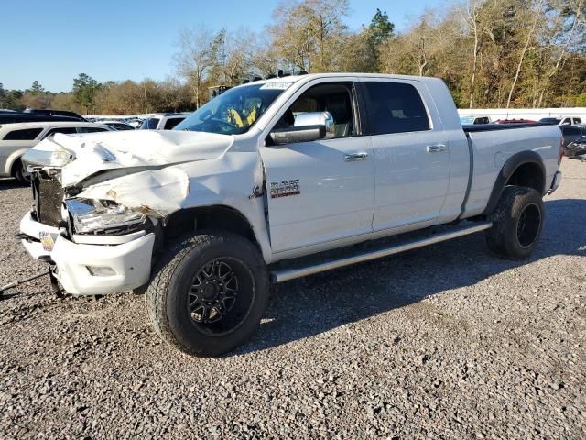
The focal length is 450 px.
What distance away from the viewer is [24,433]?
238cm

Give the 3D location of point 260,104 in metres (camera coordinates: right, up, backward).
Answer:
(-0.27, 0.95, -3.70)

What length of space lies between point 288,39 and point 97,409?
4323 cm

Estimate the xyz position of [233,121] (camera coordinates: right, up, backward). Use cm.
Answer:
(-48, 80, -369)

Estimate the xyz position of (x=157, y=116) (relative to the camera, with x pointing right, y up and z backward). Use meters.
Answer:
(-4.42, 3.37, -14.77)

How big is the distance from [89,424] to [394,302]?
103 inches

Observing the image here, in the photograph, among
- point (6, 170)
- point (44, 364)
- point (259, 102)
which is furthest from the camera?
point (6, 170)

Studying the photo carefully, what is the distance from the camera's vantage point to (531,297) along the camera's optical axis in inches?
167

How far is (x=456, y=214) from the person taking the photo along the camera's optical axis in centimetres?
480

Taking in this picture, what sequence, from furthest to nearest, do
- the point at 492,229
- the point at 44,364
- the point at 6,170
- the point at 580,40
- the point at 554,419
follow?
the point at 580,40 → the point at 6,170 → the point at 492,229 → the point at 44,364 → the point at 554,419

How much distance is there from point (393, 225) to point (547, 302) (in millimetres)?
1555

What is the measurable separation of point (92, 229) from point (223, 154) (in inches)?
39.5

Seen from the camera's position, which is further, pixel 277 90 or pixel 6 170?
pixel 6 170

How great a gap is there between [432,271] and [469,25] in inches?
1726

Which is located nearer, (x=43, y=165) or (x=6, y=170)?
(x=43, y=165)

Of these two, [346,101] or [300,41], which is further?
[300,41]

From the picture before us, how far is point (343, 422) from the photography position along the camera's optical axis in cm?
250

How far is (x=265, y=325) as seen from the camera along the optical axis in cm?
366

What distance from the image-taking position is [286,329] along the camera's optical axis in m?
3.60

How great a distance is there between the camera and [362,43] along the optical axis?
42.6 metres

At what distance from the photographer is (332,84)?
393 centimetres

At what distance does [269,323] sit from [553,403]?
2035 millimetres

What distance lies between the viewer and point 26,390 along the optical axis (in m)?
2.75
